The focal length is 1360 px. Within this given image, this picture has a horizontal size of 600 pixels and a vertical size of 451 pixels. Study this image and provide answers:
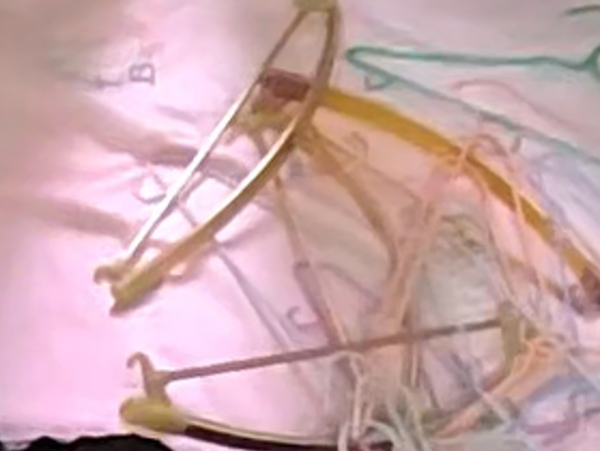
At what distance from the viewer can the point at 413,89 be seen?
120.5 centimetres

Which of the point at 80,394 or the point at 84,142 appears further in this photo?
the point at 84,142

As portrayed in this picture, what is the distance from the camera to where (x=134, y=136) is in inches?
45.57

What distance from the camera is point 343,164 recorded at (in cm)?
113.4

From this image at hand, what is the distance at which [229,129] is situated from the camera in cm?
117.4

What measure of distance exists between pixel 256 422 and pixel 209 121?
303 millimetres

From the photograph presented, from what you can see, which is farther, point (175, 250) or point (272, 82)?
point (272, 82)

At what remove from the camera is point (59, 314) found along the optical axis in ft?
3.456

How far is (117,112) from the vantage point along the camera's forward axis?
1.171 metres

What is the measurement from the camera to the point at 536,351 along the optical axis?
102.8 cm

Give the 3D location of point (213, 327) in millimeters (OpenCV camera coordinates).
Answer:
(-66, 78, 1051)

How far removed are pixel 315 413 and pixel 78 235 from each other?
0.243 m

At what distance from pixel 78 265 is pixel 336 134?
24.1 centimetres

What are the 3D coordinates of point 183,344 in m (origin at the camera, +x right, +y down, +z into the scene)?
(-0.088, 0.091, 1.043)

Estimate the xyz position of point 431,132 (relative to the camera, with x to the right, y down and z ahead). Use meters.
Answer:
(0.111, -0.079, 1.145)

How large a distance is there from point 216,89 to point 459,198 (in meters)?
0.242

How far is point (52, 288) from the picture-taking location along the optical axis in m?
1.064

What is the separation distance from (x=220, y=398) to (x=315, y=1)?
1.430 ft

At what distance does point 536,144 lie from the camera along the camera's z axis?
1.151m

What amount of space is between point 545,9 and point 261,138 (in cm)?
30.2
